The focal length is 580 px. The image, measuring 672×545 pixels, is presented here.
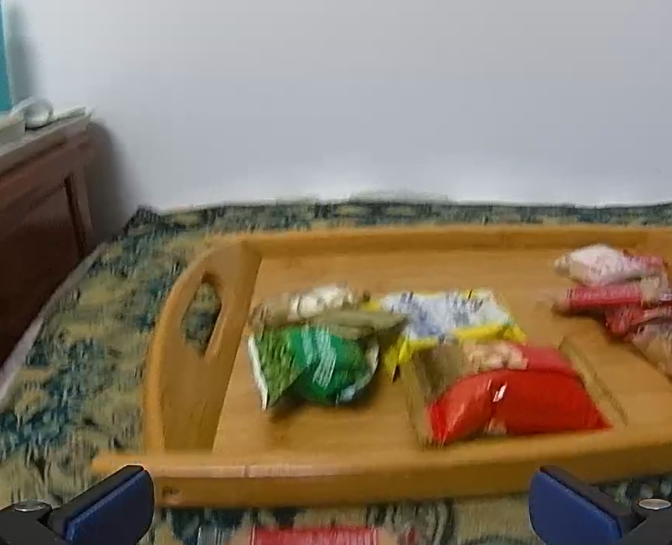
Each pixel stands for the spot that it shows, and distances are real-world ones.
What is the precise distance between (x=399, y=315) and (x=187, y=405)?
11.3 cm

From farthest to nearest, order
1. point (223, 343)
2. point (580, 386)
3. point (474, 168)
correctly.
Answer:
point (474, 168) → point (223, 343) → point (580, 386)

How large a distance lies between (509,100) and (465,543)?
54.3 cm

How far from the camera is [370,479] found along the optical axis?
0.667ft

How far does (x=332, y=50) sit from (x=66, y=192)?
1.026 ft

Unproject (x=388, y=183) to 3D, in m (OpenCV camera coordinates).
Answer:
(0.060, -0.103, 0.661)

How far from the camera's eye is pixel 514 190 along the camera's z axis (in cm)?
66.6

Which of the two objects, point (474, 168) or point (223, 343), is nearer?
point (223, 343)

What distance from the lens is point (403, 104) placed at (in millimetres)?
626

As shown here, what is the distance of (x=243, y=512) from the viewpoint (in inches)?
8.50

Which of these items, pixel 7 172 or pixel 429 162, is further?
pixel 429 162

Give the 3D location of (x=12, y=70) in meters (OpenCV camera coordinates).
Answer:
(-0.382, -0.249, 0.590)

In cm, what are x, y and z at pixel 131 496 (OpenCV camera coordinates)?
(-4.5, 4.7, 11.4)

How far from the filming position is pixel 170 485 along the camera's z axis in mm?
204

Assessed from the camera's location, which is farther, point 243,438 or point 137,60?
point 137,60

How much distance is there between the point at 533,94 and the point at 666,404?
464mm

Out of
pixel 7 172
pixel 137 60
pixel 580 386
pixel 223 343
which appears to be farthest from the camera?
pixel 137 60

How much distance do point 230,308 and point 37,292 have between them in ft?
0.75

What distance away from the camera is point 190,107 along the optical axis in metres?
0.62

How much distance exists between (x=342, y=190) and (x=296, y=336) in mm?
419

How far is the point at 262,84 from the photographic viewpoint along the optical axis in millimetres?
614

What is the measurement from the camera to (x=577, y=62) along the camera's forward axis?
0.60 metres

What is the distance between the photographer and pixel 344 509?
0.706ft
